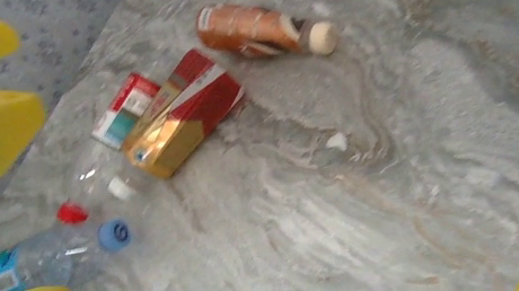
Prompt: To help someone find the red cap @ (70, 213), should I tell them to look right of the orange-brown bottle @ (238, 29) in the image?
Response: No

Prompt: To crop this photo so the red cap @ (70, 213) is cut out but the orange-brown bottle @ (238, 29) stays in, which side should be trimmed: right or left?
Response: Left

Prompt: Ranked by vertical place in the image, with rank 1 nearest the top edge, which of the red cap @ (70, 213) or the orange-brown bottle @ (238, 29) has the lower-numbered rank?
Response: The orange-brown bottle

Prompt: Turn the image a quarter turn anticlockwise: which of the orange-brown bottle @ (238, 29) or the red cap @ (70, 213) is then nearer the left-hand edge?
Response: The orange-brown bottle

